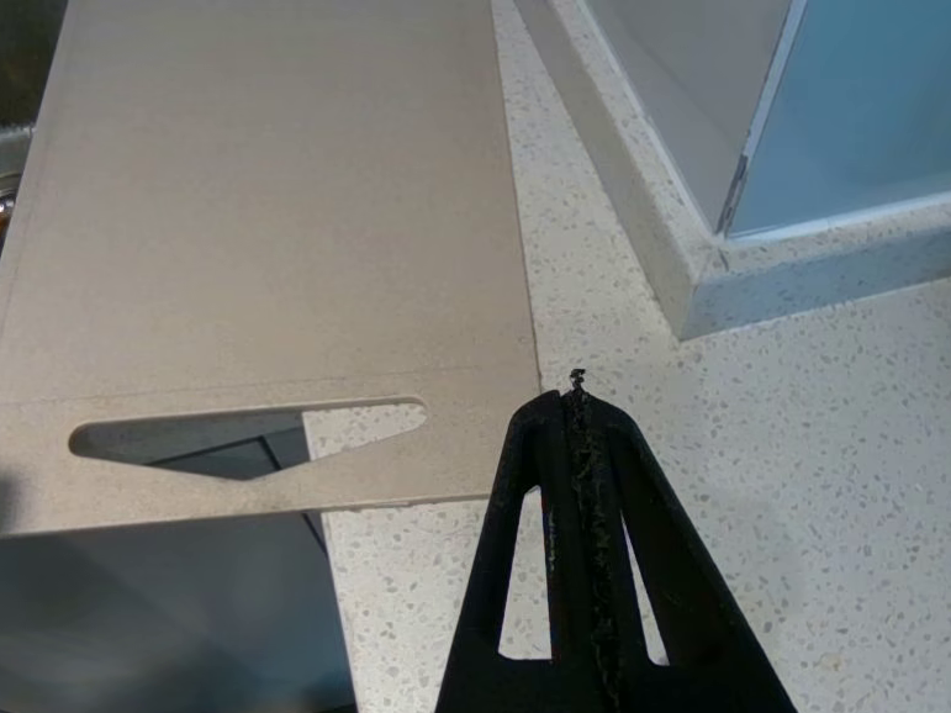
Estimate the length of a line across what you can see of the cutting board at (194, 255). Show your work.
Physical size ≈ 25.4 cm
Endpoints: (0, 271), (519, 229)
Size in pixels = √((519 - 0)² + (271 - 229)²) = 521 px
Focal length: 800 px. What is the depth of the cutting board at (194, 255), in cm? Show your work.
Distance from the camera = focal length × physical size / size in pixels = 800 × 25.4 / 521 = 39.0 cm
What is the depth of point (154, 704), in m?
0.819
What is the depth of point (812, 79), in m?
0.268
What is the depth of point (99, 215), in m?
0.402
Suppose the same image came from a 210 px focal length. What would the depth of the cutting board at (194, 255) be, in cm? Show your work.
Distance from the camera = focal length × physical size / size in pixels = 210 × 25.4 / 521 = 10.2 cm
